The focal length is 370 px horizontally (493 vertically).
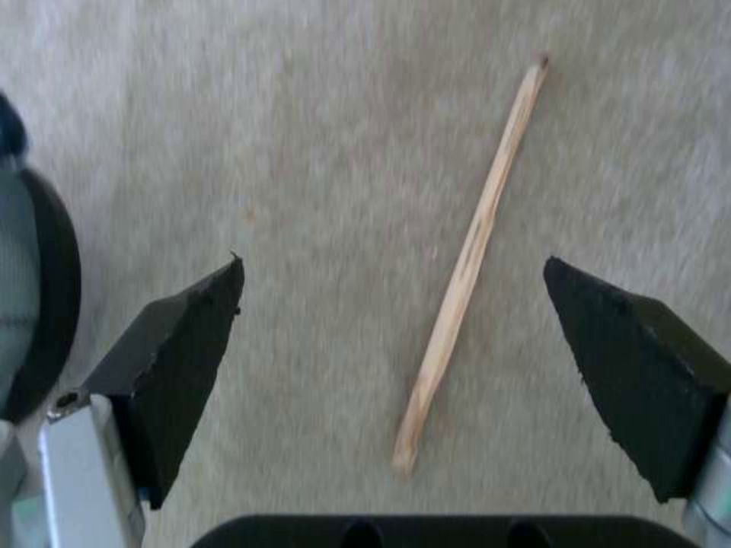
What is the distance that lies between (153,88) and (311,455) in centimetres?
35.5

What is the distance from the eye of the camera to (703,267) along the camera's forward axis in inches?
9.57

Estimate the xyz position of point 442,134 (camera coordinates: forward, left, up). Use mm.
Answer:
(313, -64, 89)

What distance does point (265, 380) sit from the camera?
0.972 ft

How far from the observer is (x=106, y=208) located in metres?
0.384

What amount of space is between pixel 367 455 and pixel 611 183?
23.3 centimetres

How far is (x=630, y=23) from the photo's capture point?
0.298 metres

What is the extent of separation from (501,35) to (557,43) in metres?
0.046

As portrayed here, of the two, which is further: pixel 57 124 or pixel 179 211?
pixel 57 124

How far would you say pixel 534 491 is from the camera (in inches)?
9.26

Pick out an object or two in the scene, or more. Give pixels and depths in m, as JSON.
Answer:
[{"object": "stick", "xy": [467, 259], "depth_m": 0.268}]

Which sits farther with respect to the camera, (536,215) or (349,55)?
(349,55)

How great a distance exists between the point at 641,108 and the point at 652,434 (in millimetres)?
274

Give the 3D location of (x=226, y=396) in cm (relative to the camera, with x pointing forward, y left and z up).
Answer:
(29.9, 11.3, -7.4)

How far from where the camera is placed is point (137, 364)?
0.245 ft

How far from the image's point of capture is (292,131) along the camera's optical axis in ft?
1.152

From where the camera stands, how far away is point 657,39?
11.38 inches

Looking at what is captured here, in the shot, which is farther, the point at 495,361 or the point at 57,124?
the point at 57,124
